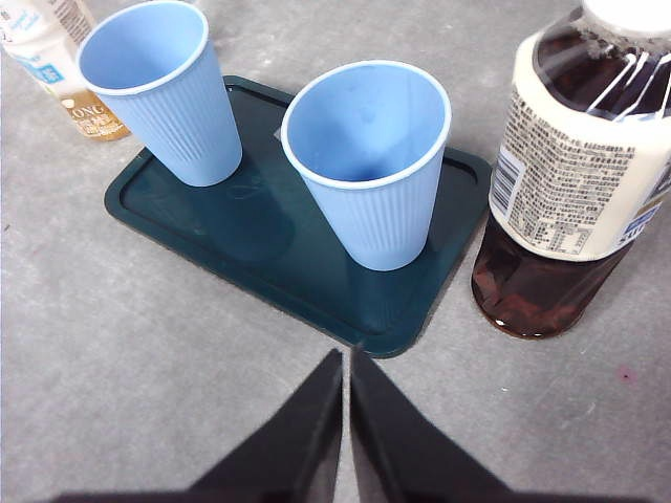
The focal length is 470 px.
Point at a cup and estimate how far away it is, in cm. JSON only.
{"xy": [148, 60], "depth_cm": 32.9}
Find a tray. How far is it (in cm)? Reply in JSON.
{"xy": [255, 227], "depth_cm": 34.1}
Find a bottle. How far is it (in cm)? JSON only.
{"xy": [581, 178], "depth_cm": 15.2}
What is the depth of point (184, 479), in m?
0.27
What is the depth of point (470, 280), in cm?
30.1
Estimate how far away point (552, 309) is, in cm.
24.2
